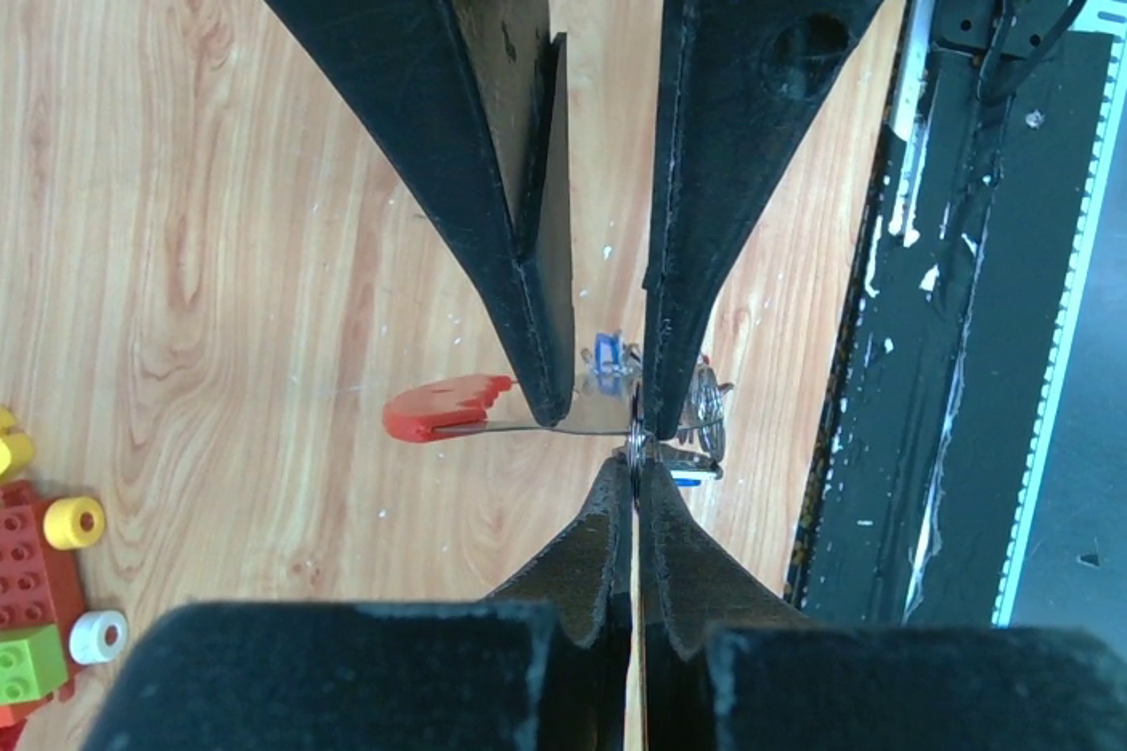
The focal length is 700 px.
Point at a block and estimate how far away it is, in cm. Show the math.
Pixel: (13, 665)
Edges: (8, 630), (22, 701)
Apparent size = √((22 - 8)² + (701 - 630)²) = 72 px
Actual size ≈ 3.6 cm
Distance from the camera = focal length · actual size / apparent size = 700 · 3.6 / 72 = 35.0 cm
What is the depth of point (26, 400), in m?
0.38
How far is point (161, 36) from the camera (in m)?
0.36
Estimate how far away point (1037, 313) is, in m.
0.40
